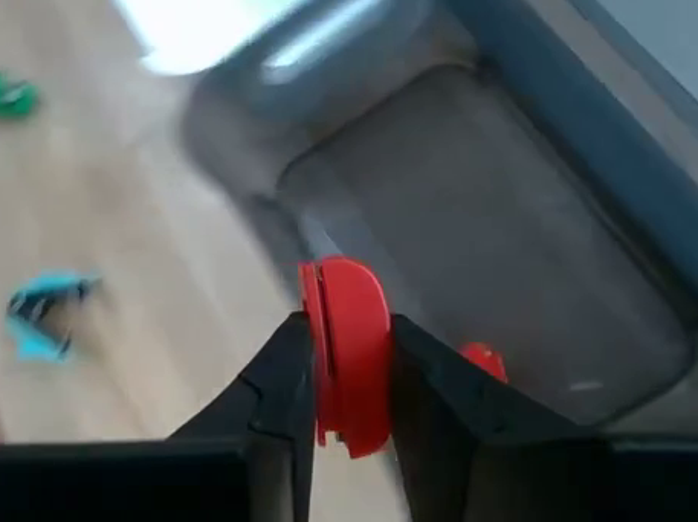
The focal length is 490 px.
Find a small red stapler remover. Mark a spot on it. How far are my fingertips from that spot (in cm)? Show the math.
Where the fingertips would meet: at (353, 331), depth ≈ 10.9 cm
Small red stapler remover: at (342, 347), depth ≈ 9.2 cm
Ahead = object depth - fingertip depth = 9.2 - 10.9 = -1.7 cm
Right of the fingertips ≈ -0.4 cm
Down from the fingertips ≈ 0.0 cm
Total distance = √(ahead² + right² + down²) = √((-1.7)² + (-0.4)² + 0.0²) = 1.7 cm
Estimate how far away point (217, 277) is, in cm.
24.9
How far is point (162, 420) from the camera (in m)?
0.241
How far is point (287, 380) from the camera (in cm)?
7.3
